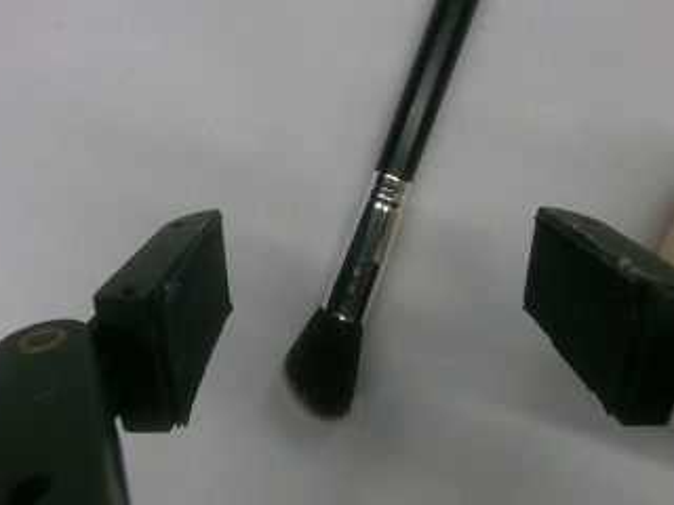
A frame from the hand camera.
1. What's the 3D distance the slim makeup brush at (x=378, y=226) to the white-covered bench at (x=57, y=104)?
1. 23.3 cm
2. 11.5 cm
2
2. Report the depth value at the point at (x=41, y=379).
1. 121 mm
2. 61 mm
2
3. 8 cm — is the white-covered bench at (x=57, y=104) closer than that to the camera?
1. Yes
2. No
2
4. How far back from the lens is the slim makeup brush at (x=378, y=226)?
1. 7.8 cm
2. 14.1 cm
2
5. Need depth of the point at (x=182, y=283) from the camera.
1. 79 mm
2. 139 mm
1
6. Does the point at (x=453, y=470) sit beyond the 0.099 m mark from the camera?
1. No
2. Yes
2
